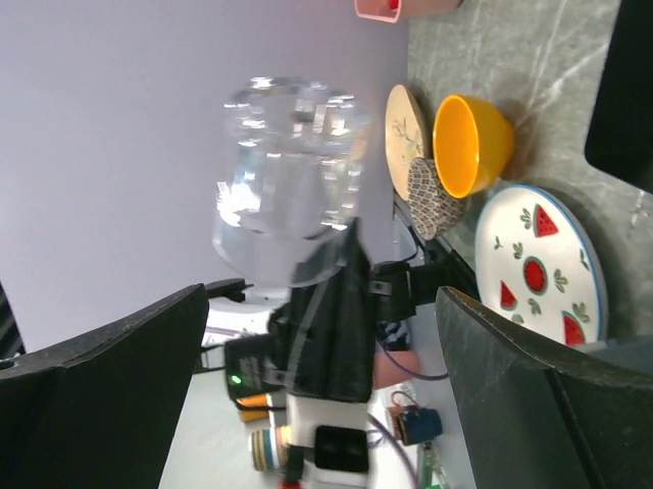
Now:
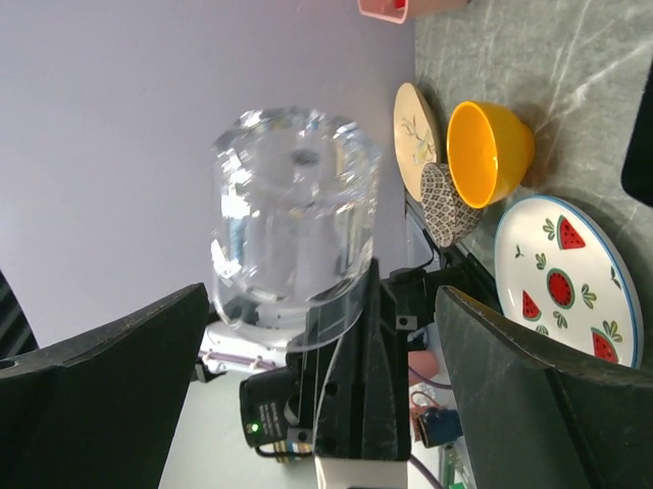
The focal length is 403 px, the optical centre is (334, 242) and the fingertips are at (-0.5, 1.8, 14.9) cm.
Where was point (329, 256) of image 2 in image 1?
[318, 200]
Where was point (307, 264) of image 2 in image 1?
[300, 204]
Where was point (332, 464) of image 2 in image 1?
[305, 402]
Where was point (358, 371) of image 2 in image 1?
[333, 318]
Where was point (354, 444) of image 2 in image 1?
[326, 383]
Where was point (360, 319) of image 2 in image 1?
[341, 272]
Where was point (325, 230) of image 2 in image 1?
[317, 177]
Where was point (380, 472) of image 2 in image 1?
[345, 412]
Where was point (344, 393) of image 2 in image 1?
[320, 338]
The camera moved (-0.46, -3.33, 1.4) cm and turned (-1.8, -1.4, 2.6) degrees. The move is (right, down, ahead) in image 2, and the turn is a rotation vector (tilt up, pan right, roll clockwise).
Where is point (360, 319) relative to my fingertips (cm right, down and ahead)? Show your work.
Same point in image 1: (341, 272)
Lens distortion: small
With the camera's turn undone = (341, 272) rotated by (1.8, 1.4, -2.6) degrees = (352, 259)
Disparity in y = 259 - 319 = -60 px
Pixels from centre = 259 - 242 = 17 px
Depth = (focal length · move down - pixels from centre · move ahead) / disparity = (403 · (-3.33) - 17 · 1.4) / (-60) = (-1341.99 - 23.8) / (-60) = -1365.79 / (-60) = 22.8 cm
Right of the camera = (x - centre x) · depth / focal length = (360 - 334) · 22.8 / 403 = 1.5 cm
Down from the camera = (y - centre y) · depth / focal length = (319 - 242) · 22.8 / 403 = 4.4 cm
Offset = (right, down, depth) - fingertips = (1.5, 4.4, 22.8) - (-0.5, 1.8, 14.9) = (2.0, 2.6, 7.9) cm
Between the fingers? no
